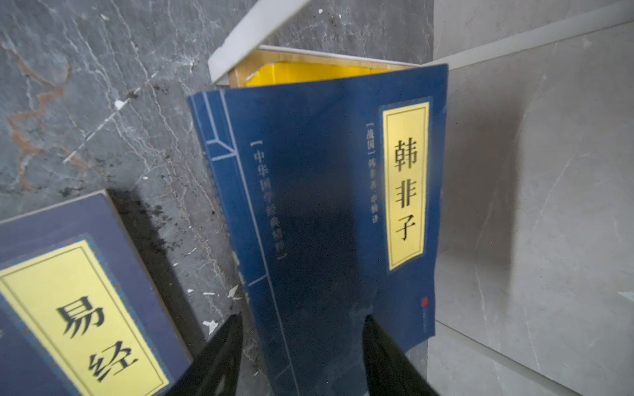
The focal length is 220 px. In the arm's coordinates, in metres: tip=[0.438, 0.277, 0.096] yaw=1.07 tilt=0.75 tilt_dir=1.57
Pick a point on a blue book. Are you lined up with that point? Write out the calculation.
Blue book: at (324, 154)
Spot straight below the gripper: (282, 310)
Offset right in the picture ≈ 0.018 m
Offset up in the picture ≈ 0.068 m
Picture right, in the arm's axes = (cos(yaw), sin(yaw)) = (cos(1.07), sin(1.07)) = (0.480, 0.877)
Picture up, in the arm's axes = (-sin(yaw), cos(yaw)) = (-0.877, 0.480)
Move = offset right × picture right + offset up × picture up = 0.018 × (0.480, 0.877) + 0.068 × (-0.877, 0.480) = (-0.051, 0.048) m
Target = tip + move = (0.438, 0.277) + (-0.051, 0.048) = (0.387, 0.325) m
Distance to move = √((-0.051)² + 0.048²) = 0.070 m
Lined up (within 0.02 m)? 0.070 ≥ 0.02, so no
